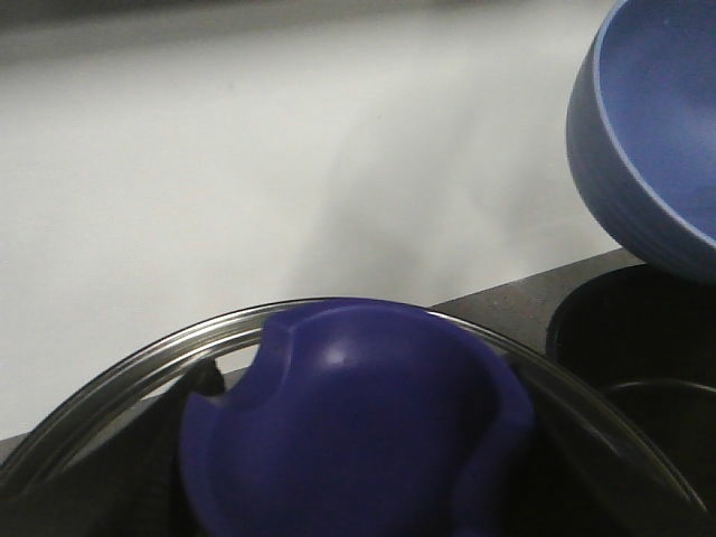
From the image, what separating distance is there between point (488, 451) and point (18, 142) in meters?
0.335

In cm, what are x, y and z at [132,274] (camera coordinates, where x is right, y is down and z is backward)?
(-16.2, 2.0, -39.6)

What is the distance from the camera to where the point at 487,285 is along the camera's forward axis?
532mm

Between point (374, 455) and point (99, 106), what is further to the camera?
point (99, 106)

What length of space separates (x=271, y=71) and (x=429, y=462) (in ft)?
0.999

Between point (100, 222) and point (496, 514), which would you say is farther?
point (100, 222)

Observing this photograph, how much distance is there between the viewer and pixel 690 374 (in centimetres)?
34.3

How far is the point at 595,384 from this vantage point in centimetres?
32.5

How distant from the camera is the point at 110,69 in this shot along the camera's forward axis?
12.92 inches

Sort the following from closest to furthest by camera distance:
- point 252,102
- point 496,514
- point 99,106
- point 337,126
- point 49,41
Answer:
point 496,514 → point 49,41 → point 99,106 → point 252,102 → point 337,126

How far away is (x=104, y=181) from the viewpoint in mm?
357

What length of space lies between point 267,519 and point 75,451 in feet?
0.217

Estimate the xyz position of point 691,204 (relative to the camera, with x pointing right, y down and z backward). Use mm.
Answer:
(174, -22, -290)

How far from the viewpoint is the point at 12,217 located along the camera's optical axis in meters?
0.347

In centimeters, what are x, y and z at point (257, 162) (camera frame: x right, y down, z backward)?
(-7.1, -5.9, -38.9)

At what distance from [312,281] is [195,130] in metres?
0.157

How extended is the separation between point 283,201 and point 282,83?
87 mm

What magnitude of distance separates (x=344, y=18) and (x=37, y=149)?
0.677 ft

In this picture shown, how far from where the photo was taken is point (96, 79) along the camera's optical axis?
1.076ft

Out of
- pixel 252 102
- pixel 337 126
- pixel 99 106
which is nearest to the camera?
pixel 99 106

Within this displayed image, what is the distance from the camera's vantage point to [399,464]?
0.363 ft

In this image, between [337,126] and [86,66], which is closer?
[86,66]

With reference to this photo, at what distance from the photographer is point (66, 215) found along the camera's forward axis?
0.358 m
